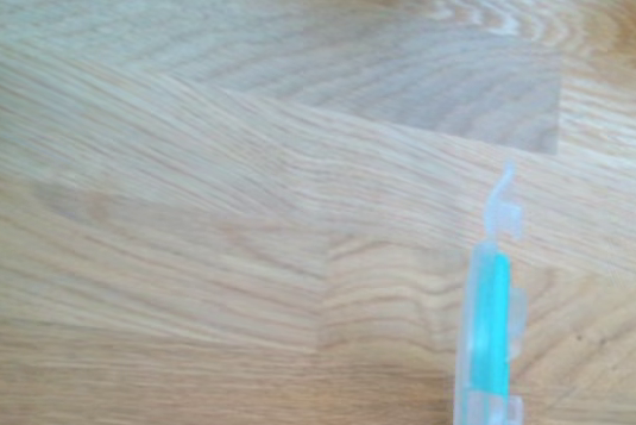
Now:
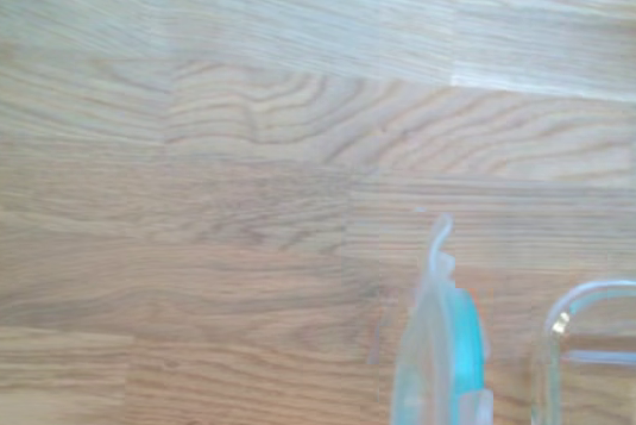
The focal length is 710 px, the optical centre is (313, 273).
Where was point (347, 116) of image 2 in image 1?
[537, 318]
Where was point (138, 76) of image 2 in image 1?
[284, 254]
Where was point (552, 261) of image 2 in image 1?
out of view
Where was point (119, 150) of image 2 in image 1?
[260, 359]
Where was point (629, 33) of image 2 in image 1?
out of view
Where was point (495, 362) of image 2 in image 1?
out of view
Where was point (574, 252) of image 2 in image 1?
out of view
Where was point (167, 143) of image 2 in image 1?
[321, 350]
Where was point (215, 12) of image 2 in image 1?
[380, 169]
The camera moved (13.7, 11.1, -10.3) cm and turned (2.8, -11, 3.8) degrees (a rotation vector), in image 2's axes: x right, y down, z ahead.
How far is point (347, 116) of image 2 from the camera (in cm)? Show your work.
Match in image 1: (537, 318)
Lens distortion: small
Without the rotation = (537, 318) rotated by (-2.8, 11, -3.8) degrees = (704, 337)
Parallax in x = 704 − 347 = 357 px
Pixels from centre = 704 − 313 = 391 px
Depth = (focal length × move right − pixels from centre × move ahead) / parallax = (710 × 13.7 − 391 × (-10.3)) / 357 = (9727 − (-4027.3)) / 357 = 13754.3 / 357 = 38.5 cm
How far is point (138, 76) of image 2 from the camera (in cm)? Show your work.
Match in image 1: (284, 254)
Lens distortion: small
Without the rotation = (284, 254) rotated by (-2.8, 11, -3.8) degrees = (421, 286)
Parallax in x = 421 − 138 = 283 px
Pixels from centre = 421 − 313 = 108 px
Depth = (focal length × move right − pixels from centre × move ahead) / parallax = (710 × 13.7 − 108 × (-10.3)) / 283 = (9727 − (-1112.4)) / 283 = 10839.4 / 283 = 38.3 cm
